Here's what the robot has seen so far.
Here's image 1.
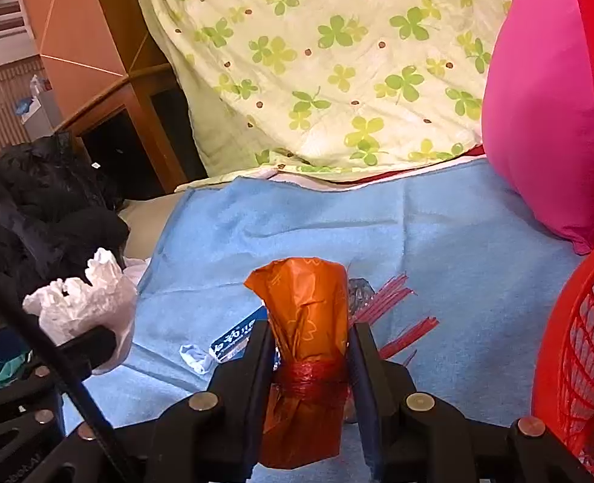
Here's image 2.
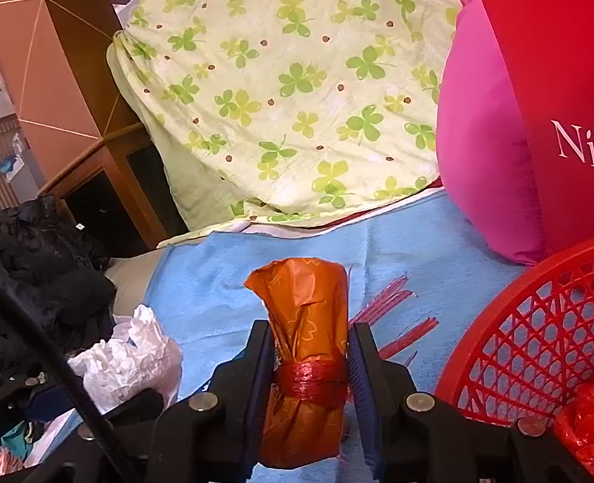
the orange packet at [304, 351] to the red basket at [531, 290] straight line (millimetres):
141
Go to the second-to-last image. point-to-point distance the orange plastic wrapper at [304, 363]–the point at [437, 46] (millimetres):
896
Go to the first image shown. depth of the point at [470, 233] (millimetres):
433
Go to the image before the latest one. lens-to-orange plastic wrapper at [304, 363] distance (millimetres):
107
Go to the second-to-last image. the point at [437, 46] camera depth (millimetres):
765
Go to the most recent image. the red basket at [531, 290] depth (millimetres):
174
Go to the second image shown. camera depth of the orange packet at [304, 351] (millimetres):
113
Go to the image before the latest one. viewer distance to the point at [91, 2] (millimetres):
814
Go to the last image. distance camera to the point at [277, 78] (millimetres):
950
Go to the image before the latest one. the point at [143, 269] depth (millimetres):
771
